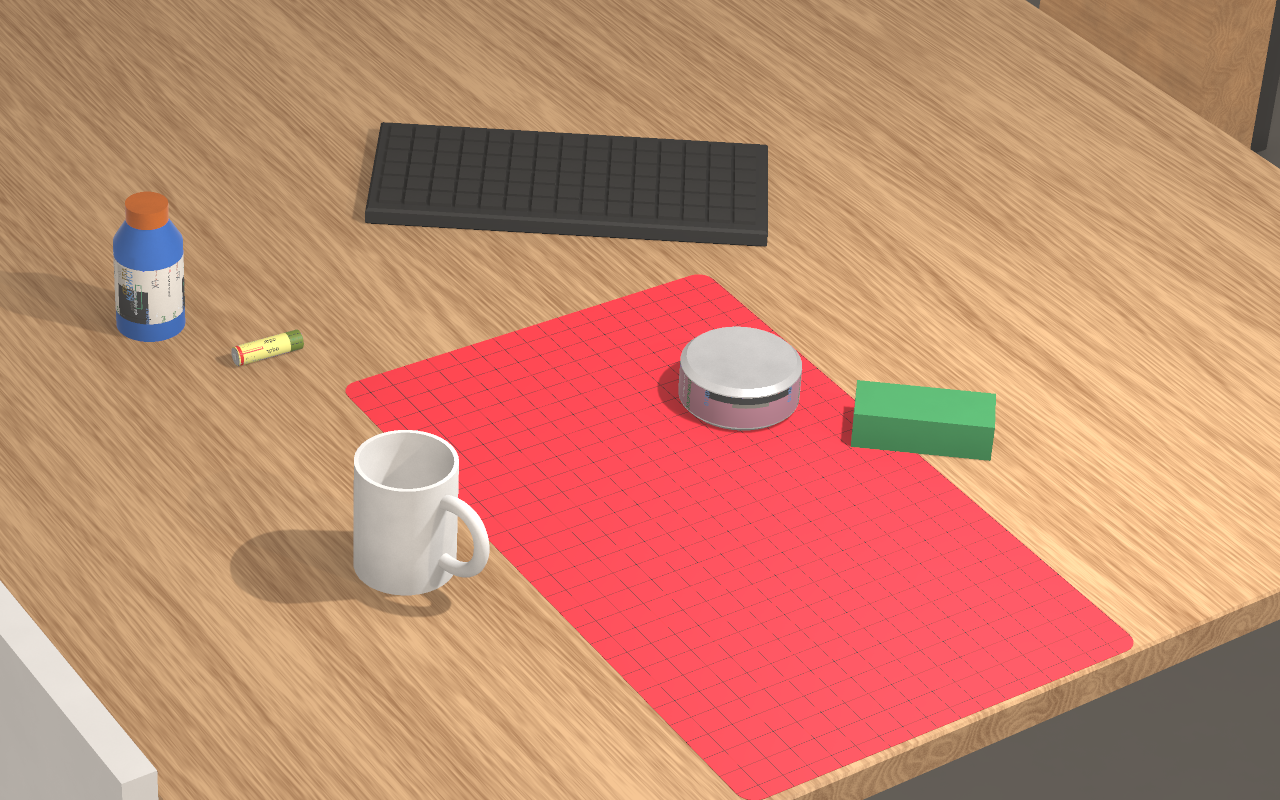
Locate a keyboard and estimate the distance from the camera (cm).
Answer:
(569,184), 262.3 cm

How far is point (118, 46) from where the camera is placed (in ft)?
9.165

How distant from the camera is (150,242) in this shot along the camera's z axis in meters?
2.411

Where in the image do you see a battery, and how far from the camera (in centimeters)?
(267, 347), 243.3 centimeters

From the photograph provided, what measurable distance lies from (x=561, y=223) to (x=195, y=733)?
62.0cm

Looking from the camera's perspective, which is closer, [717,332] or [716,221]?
[717,332]

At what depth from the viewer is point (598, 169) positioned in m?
2.642

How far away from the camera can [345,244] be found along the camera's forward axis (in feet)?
8.428

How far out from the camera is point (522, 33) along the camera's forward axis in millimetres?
2845

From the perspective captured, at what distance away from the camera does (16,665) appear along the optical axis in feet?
5.985

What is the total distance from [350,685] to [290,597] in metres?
0.096

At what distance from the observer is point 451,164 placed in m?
2.638

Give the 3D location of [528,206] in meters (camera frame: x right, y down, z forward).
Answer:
(-0.084, -0.145, 2.599)

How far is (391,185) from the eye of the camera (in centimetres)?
260.8

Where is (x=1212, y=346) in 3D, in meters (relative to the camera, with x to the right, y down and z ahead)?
(0.415, -0.039, 2.516)

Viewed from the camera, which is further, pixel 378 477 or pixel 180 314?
pixel 180 314

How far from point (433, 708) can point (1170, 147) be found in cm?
90.6

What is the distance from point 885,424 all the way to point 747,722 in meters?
0.312

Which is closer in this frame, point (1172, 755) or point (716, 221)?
point (716, 221)
